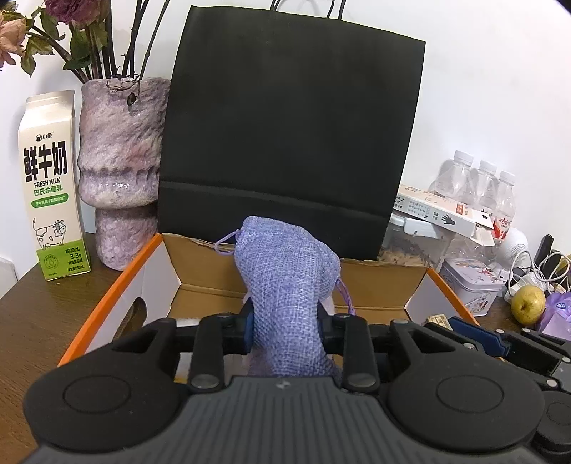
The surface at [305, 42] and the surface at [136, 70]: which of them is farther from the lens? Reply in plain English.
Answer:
The surface at [136, 70] is more distant.
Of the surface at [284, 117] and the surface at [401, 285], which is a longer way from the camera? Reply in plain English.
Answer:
The surface at [401, 285], I'd say.
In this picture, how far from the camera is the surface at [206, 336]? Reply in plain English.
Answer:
Somewhere near 8.2 cm.
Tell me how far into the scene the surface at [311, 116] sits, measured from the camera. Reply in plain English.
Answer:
23.8 cm from the camera.
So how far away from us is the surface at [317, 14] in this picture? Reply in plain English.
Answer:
Maybe 27.2 cm.
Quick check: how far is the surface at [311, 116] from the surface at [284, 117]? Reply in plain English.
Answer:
That's roughly 2.6 cm.
